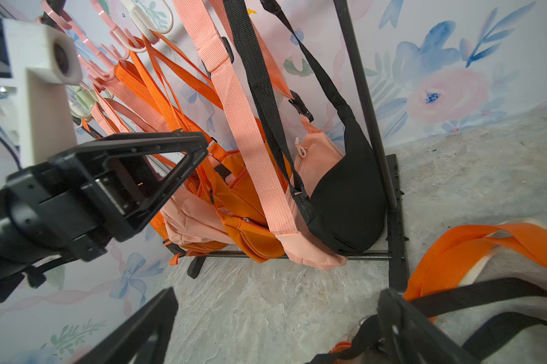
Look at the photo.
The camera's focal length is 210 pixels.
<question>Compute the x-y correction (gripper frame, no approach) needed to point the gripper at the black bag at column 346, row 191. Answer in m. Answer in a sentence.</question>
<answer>The alignment correction needed for the black bag at column 346, row 191 in the gripper's own frame is 0.124 m to the right and 0.102 m down.</answer>
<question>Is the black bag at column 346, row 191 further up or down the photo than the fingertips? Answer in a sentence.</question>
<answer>The black bag at column 346, row 191 is further up in the photo.</answer>
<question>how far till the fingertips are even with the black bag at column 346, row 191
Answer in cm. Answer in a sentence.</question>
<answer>Along the gripper's pointing direction, the black bag at column 346, row 191 lies ahead of the fingertips by 28.8 cm.</answer>
